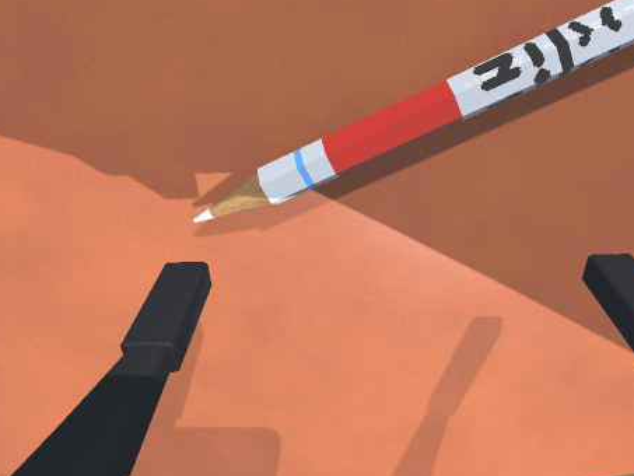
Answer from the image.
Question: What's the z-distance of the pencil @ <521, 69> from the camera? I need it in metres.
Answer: 0.097 m

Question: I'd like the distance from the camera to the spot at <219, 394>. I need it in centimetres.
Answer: 16.1 cm

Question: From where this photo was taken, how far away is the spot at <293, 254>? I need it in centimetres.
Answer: 13.3 cm

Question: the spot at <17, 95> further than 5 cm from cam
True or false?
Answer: true

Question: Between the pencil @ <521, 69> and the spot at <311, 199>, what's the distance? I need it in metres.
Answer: 0.058 m

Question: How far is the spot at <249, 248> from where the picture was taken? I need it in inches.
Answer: 5.2 in

